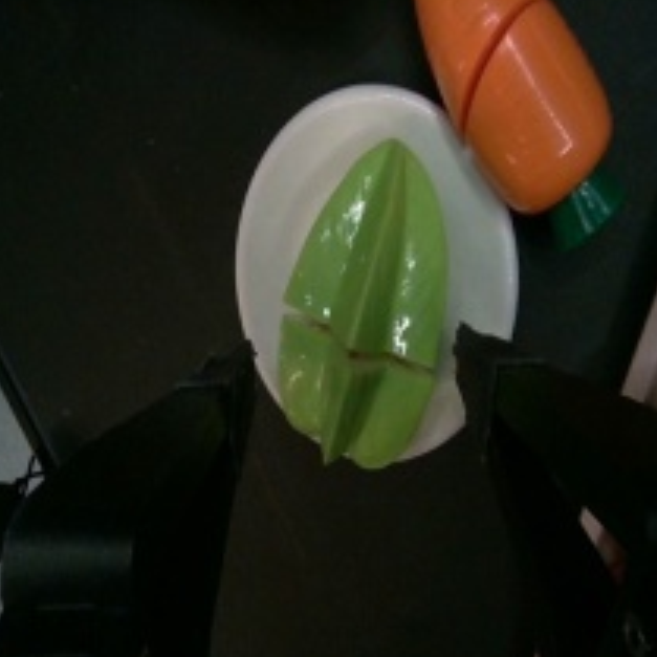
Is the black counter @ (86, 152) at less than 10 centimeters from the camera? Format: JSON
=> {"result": false}
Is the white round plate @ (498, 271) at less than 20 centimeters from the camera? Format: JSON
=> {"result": true}
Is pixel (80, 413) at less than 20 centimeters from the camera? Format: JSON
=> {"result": false}
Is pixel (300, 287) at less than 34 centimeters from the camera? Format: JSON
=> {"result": true}
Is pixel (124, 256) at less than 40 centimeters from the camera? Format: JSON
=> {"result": true}
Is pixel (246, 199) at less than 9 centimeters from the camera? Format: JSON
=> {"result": false}
